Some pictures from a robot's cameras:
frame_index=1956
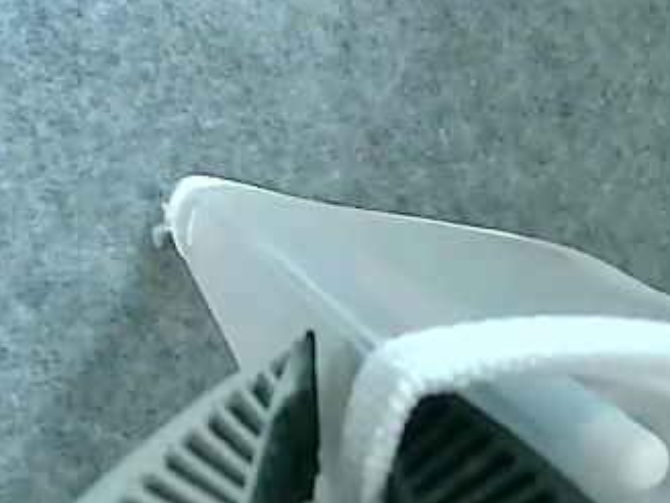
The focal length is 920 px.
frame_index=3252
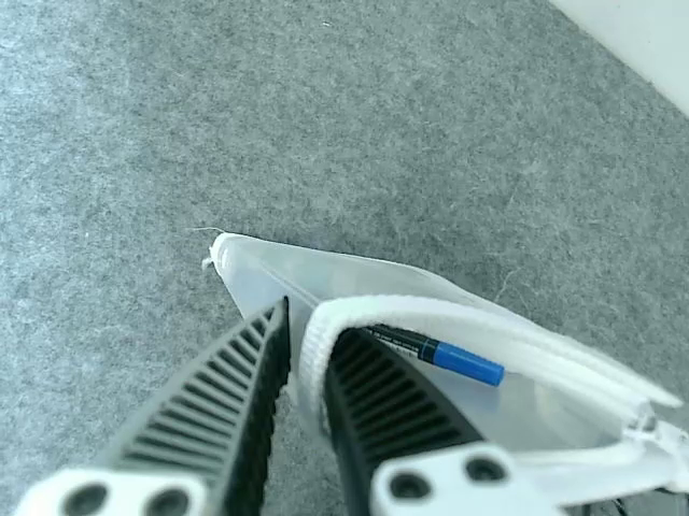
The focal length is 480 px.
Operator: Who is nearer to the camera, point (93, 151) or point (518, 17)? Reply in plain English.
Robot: Measured from the camera, the closer of point (93, 151) and point (518, 17) is point (93, 151).
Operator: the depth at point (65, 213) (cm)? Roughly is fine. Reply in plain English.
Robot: Point (65, 213) is at a depth of 27 cm.
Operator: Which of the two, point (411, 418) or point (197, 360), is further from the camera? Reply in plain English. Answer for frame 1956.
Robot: Of point (411, 418) and point (197, 360), the more distant from the viewpoint is point (197, 360).
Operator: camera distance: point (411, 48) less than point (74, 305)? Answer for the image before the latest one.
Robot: nope
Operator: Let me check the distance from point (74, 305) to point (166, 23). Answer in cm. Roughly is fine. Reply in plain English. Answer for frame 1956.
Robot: The Euclidean distance from point (74, 305) to point (166, 23) measures 9 cm.
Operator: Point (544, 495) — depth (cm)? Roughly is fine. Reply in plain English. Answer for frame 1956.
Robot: The camera sees point (544, 495) at a depth of 10 cm.
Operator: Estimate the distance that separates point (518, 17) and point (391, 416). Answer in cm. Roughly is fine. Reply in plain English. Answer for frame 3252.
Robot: The distance from point (518, 17) to point (391, 416) is 37 cm.
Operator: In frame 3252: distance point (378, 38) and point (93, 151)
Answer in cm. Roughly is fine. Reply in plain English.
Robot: The distance from point (378, 38) to point (93, 151) is 20 cm.
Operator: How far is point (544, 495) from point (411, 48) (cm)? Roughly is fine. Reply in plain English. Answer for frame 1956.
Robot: The actual distance between point (544, 495) and point (411, 48) is close to 25 cm.
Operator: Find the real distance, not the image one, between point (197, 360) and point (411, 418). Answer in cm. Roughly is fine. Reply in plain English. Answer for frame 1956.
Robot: From point (197, 360) to point (411, 418) it is 18 cm.
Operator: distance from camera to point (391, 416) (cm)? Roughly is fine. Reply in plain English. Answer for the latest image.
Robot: The z-distance from the camera to point (391, 416) is 9 cm.
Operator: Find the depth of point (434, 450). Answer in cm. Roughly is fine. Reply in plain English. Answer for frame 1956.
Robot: The z-distance from the camera to point (434, 450) is 11 cm.
